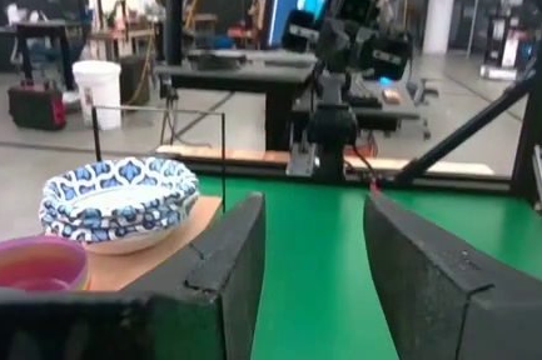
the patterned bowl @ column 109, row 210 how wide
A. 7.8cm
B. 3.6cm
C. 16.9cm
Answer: C.
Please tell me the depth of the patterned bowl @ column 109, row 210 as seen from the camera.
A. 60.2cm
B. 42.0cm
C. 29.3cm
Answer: B.
